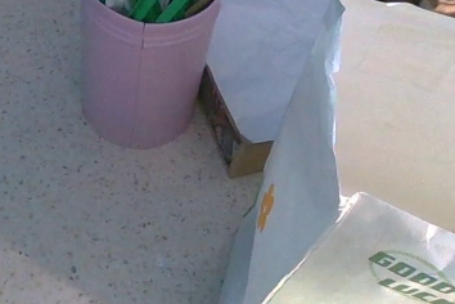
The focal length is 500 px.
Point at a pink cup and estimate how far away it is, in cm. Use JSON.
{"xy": [142, 67], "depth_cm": 35.8}
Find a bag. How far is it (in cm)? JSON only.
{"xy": [438, 141], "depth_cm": 28.2}
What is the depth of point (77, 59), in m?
0.493
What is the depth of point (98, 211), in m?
0.401
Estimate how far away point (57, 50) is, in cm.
49.5
